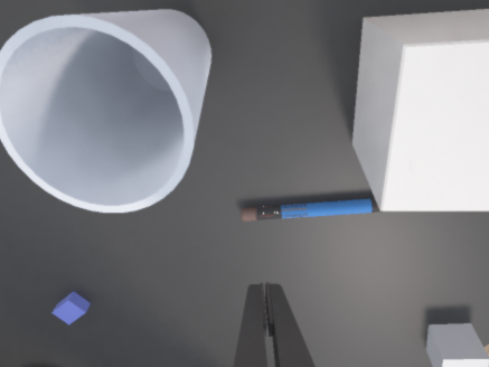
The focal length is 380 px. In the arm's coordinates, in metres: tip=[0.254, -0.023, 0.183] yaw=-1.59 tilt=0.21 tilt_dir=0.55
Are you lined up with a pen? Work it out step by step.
Pen: at (310, 209)
Where the gripper would land: (268, 157)
Offset right in the image ≈ 0.027 m
Offset up in the image ≈ -0.031 m
Image right, in the arm's axes = (cos(yaw), sin(yaw)) = (cos(-1.59), sin(-1.59)) = (-0.019, -1.000)
Image up, in the arm's axes = (-sin(yaw), cos(yaw)) = (1.000, -0.019)
Move = offset right * image right + offset up * image up = 0.027 * (-0.019, -1.000) + (-0.031) * (1.000, -0.019) = (-0.032, -0.026) m
New position = tip + move = (0.254, -0.023) + (-0.032, -0.026) = (0.222, -0.049) m
Length of the move = sqrt((-0.032)^2 + (-0.026)^2) = 0.041 m
Lined up (within 0.02 m)? 0.041 >= 0.02, so no
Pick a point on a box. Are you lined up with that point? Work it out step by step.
Box: at (450, 110)
Where the gripper would land: (268, 157)
Offset right in the image ≈ 0.065 m
Offset up in the image ≈ 0.056 m
Image right, in the arm's axes = (cos(yaw), sin(yaw)) = (cos(-1.59), sin(-1.59)) = (-0.019, -1.000)
Image up, in the arm's axes = (-sin(yaw), cos(yaw)) = (1.000, -0.019)
Move = offset right * image right + offset up * image up = 0.065 * (-0.019, -1.000) + 0.056 * (1.000, -0.019) = (0.055, -0.066) m
New position = tip + move = (0.254, -0.023) + (0.055, -0.066) = (0.309, -0.089) m
Length of the move = sqrt(0.055^2 + (-0.066)^2) = 0.086 m
Lined up (within 0.02 m)? 0.086 >= 0.02, so no
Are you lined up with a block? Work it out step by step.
Block: at (457, 355)
Where the gripper would land: (268, 157)
Offset right in the image ≈ 0.132 m
Offset up in the image ≈ -0.136 m
Image right, in the arm's axes = (cos(yaw), sin(yaw)) = (cos(-1.59), sin(-1.59)) = (-0.019, -1.000)
Image up, in the arm's axes = (-sin(yaw), cos(yaw)) = (1.000, -0.019)
Move = offset right * image right + offset up * image up = 0.132 * (-0.019, -1.000) + (-0.136) * (1.000, -0.019) = (-0.139, -0.129) m
New position = tip + move = (0.254, -0.023) + (-0.139, -0.129) = (0.115, -0.152) m
Length of the move = sqrt((-0.139)^2 + (-0.129)^2) = 0.190 m
Lined up (within 0.02 m)? 0.190 >= 0.02, so no
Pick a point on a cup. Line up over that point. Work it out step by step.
Cup: at (102, 104)
Where the gripper would land: (268, 157)
Offset right in the image ≈ -0.076 m
Offset up in the image ≈ 0.051 m
Image right, in the arm's axes = (cos(yaw), sin(yaw)) = (cos(-1.59), sin(-1.59)) = (-0.019, -1.000)
Image up, in the arm's axes = (-sin(yaw), cos(yaw)) = (1.000, -0.019)
Move = offset right * image right + offset up * image up = -0.076 * (-0.019, -1.000) + 0.051 * (1.000, -0.019) = (0.052, 0.075) m
New position = tip + move = (0.254, -0.023) + (0.052, 0.075) = (0.306, 0.052) m
Length of the move = sqrt(0.052^2 + 0.075^2) = 0.091 m
Lined up before moving (within 0.02 m)? 0.091 >= 0.02, so no
